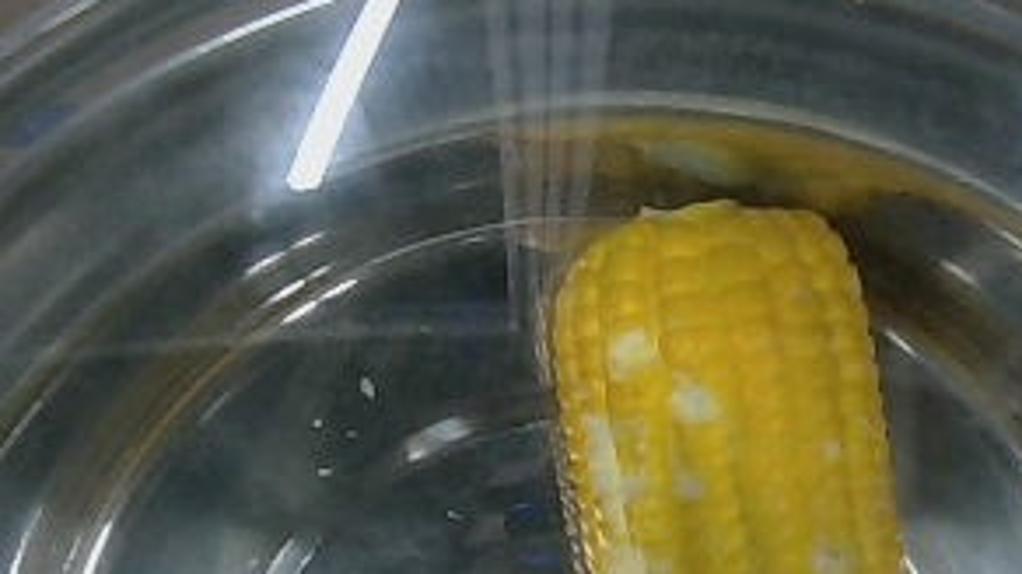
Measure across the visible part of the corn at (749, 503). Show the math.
Physical span ~ 4.8 cm
Edge pixels: (576, 525), (892, 485)
Span in the image = sqrt((892 - 576)**2 + (525 - 485)**2) = 319 px
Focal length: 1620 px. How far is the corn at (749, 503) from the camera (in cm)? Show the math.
Depth = focal length * physical span / span in the image = 1620 * 4.8 / 319 = 24.4 cm
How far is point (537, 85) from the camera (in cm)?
21.1
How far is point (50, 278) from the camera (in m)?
0.21
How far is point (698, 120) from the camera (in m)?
0.21
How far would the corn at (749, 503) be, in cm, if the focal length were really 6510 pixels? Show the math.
Depth = focal length * physical span / span in the image = 6510 * 4.8 / 319 = 98.0 cm
